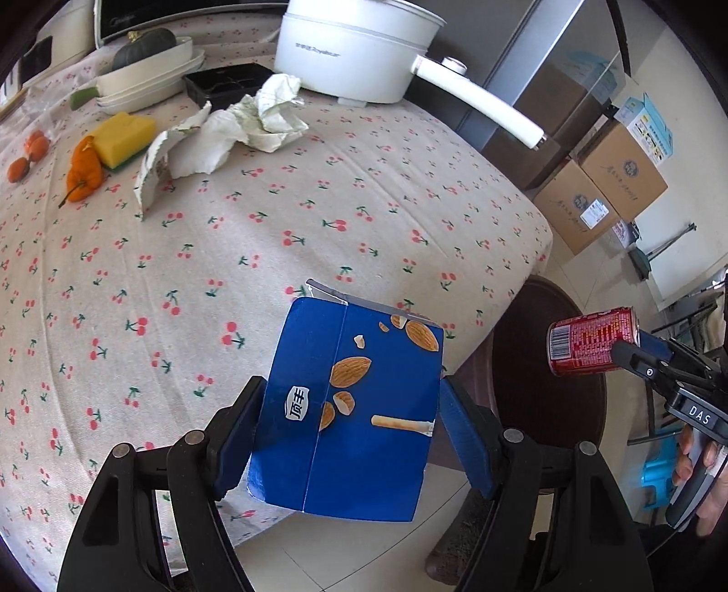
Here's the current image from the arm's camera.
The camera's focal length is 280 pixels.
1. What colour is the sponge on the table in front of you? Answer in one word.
Yellow
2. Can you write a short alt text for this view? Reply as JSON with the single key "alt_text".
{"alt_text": "A gripper holds an almond-printed carton by a cloth-covered table while a second gripper holds a drink can."}
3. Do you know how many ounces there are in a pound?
16 ounces
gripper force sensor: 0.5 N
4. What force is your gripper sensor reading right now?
My gripper force sensor reads 0.5 N.
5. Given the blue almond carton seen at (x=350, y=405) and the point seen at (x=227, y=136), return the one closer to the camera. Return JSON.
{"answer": "blue almond carton"}
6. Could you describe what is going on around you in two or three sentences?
My gripper is holding a carton with almonds printed on it, beside a table covered with a patterned cloth. On the table are a pot with a long handle, crumpled paper, a sponge and some stacked bowls. To the right, a person's hand works another gripper holding a can, with cardboard boxes on the floor behind.
